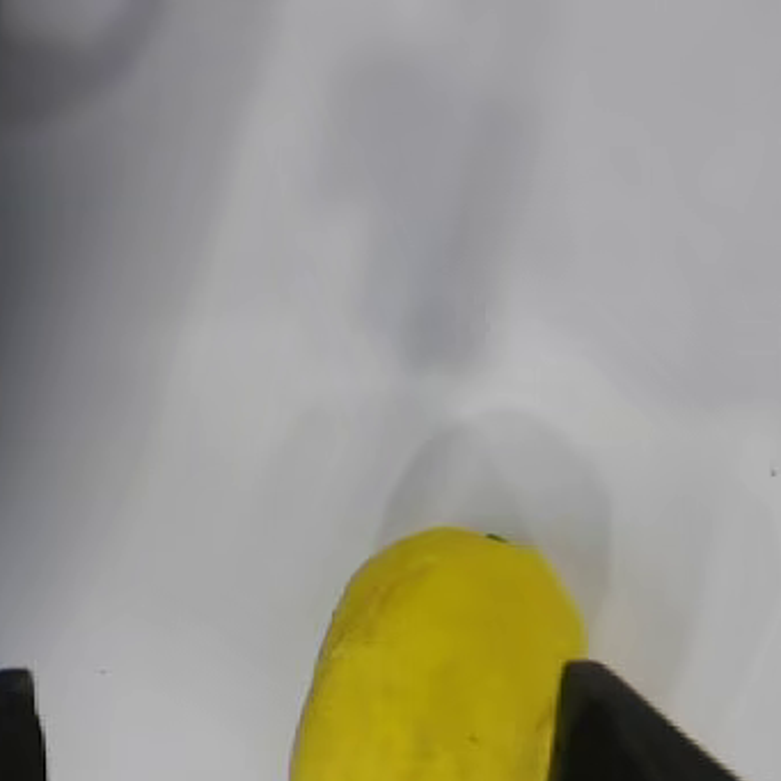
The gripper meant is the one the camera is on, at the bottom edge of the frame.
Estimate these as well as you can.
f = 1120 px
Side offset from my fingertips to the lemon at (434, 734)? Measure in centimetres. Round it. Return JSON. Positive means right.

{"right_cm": 2}

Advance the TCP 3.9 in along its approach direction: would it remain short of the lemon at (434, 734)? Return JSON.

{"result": false}

